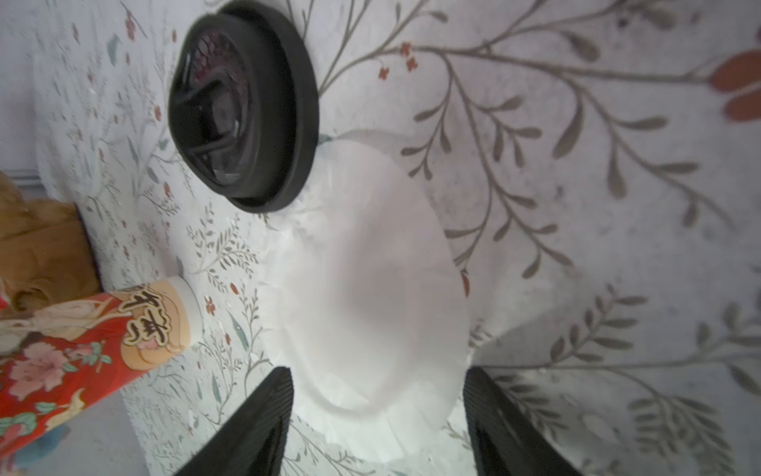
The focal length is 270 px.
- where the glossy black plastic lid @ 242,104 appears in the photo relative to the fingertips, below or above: above
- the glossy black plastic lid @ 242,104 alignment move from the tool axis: left by 0.058 m, then up by 0.083 m
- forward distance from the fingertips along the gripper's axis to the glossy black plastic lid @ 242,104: 0.061 m
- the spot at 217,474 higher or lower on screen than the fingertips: lower
